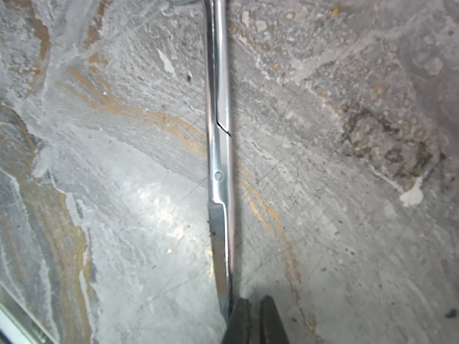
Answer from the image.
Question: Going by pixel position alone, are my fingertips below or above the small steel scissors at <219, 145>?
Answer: In the camera image, the fingertips are below the small steel scissors at <219, 145>.

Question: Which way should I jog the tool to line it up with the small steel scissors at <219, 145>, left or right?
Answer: Going by the photo, left.

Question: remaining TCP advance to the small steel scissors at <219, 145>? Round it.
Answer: The small steel scissors at <219, 145> is 3 cm ahead.

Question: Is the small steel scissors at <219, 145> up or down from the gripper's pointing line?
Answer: In the tool frame, the vertical direction toward the small steel scissors at <219, 145> is up.

